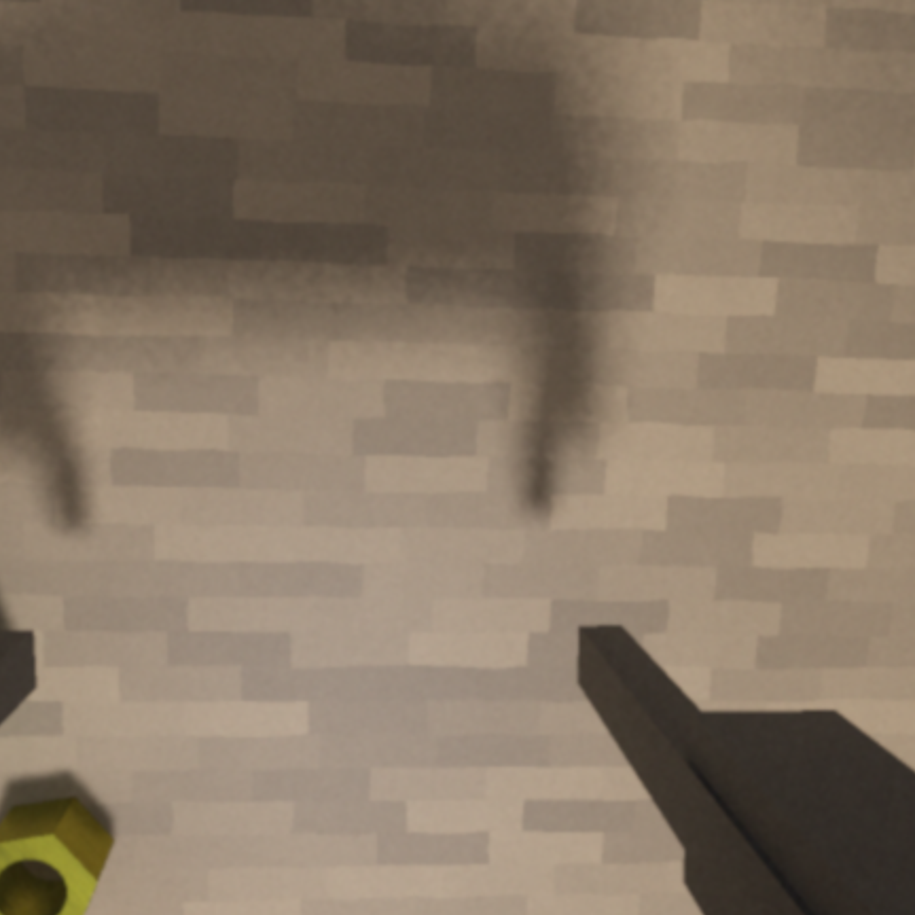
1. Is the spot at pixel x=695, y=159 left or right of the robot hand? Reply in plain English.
Right.
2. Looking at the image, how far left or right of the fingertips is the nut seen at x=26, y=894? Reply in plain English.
Something like 0.069 m left.
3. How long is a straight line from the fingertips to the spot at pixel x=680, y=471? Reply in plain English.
Looks like 0.099 m.
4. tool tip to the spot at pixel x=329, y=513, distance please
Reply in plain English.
Close to 0.042 m.
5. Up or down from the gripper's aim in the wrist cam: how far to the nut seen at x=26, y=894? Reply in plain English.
Shift 0.071 m down to line up.
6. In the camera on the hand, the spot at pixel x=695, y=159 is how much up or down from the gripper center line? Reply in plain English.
You need 0.098 m up.
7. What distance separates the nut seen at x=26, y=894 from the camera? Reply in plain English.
0.164 m or so.
